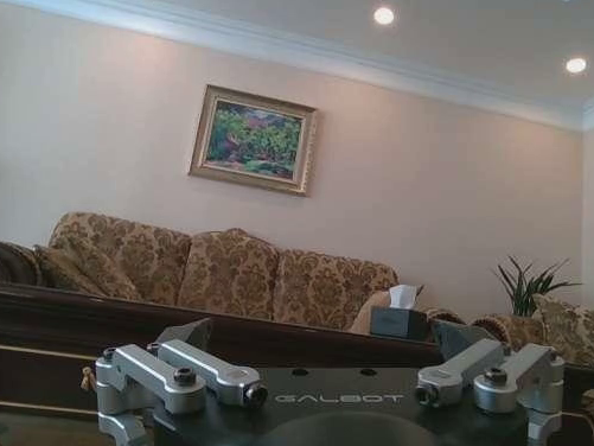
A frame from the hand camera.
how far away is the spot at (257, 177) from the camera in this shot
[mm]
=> 3095 mm.
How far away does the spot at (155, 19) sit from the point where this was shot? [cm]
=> 316.2 cm.
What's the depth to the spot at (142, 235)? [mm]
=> 2628 mm.
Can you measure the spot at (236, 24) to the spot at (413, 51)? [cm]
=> 126.3 cm.
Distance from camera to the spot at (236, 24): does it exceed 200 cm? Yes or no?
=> Yes.
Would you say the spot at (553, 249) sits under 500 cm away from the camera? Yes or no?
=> Yes.
